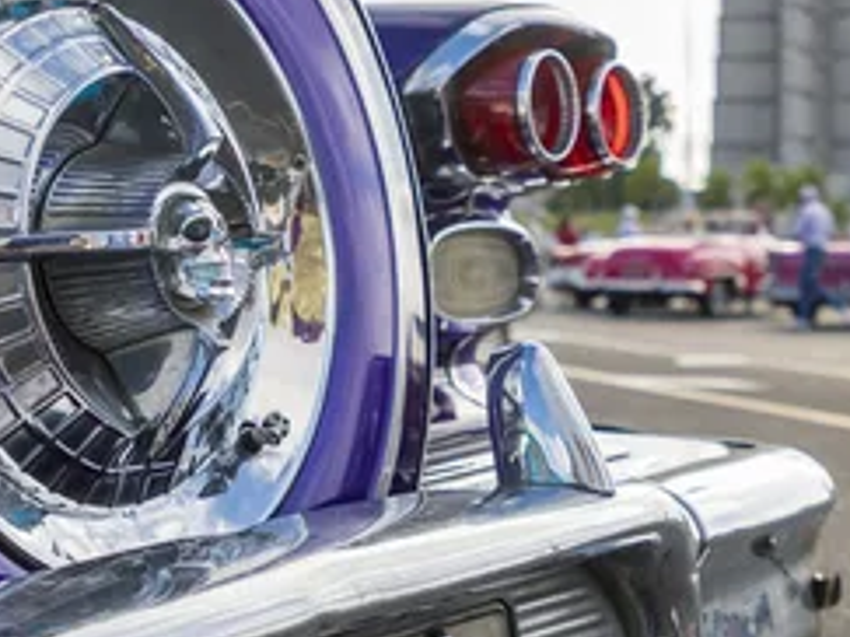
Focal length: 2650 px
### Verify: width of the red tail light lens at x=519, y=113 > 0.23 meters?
No.

